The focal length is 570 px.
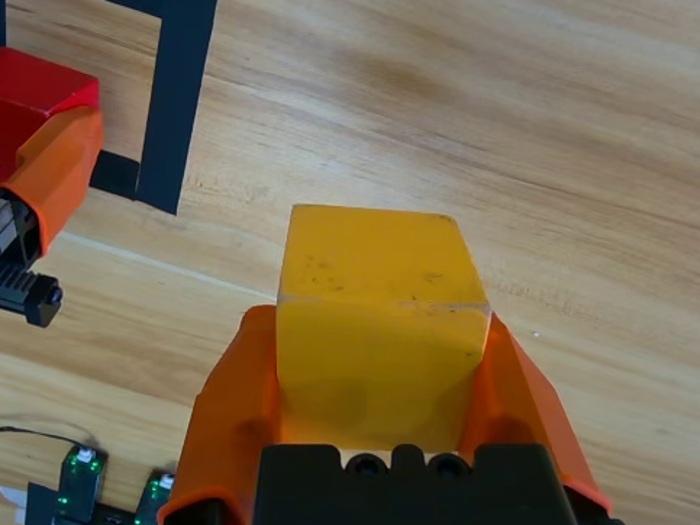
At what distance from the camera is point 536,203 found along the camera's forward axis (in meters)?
0.254

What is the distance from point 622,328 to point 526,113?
0.122 metres

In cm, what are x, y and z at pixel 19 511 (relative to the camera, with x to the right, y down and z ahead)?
(-23.1, 17.4, 38.3)

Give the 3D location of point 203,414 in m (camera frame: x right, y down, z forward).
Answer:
(-0.027, 0.028, 0.104)

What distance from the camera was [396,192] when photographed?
0.256 meters

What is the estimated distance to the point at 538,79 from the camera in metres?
0.229

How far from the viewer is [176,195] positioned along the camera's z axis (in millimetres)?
263

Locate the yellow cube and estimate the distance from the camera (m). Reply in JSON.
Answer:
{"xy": [380, 322], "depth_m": 0.115}

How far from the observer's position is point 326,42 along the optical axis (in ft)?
0.748

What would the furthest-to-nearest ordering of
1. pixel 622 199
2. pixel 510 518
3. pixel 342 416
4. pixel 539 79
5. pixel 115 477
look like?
pixel 115 477
pixel 622 199
pixel 539 79
pixel 342 416
pixel 510 518

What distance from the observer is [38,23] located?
0.759ft

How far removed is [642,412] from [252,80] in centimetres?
26.4

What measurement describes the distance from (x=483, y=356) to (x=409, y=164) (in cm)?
14.3

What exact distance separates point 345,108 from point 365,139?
0.63 inches

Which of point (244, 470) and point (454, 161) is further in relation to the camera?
point (454, 161)

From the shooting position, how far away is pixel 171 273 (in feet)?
0.930

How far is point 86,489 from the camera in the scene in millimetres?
346
